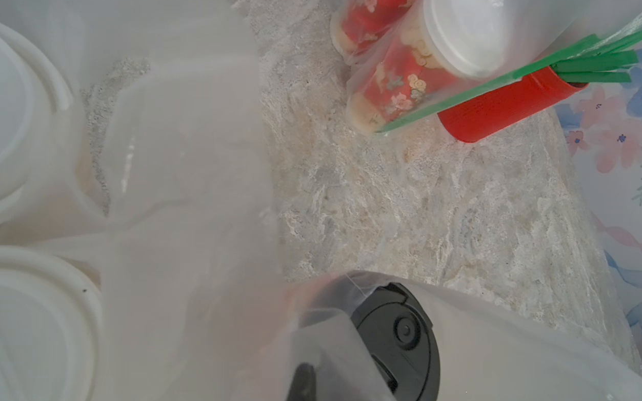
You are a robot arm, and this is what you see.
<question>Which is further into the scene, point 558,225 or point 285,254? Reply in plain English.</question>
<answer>Checking point 558,225 against point 285,254, the farther from the camera turns out to be point 558,225.</answer>
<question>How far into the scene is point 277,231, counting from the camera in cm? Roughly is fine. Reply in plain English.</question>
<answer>The range from the camera to point 277,231 is 36 centimetres.</answer>
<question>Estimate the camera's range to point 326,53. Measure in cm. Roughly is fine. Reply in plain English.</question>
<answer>Looking through the camera, point 326,53 is about 43 centimetres away.</answer>
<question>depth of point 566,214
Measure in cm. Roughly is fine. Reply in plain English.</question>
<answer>Seen from the camera, point 566,214 lies at a depth of 56 centimetres.</answer>
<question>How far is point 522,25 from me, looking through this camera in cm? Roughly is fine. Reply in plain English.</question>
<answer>In camera coordinates, point 522,25 has a depth of 24 centimetres.</answer>
